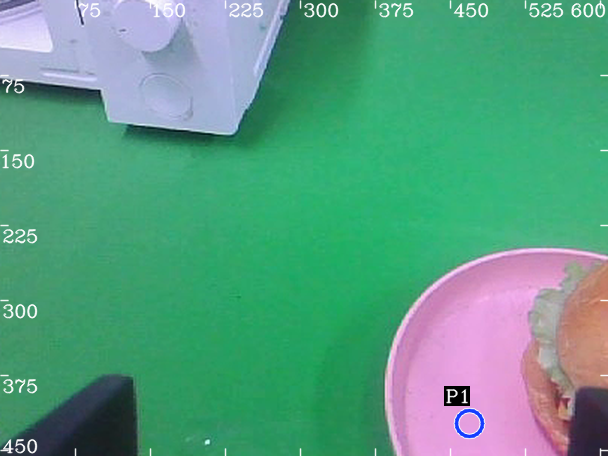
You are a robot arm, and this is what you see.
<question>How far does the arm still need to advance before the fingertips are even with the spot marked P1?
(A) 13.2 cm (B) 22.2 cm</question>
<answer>B</answer>
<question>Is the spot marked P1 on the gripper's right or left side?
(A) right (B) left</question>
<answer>A</answer>
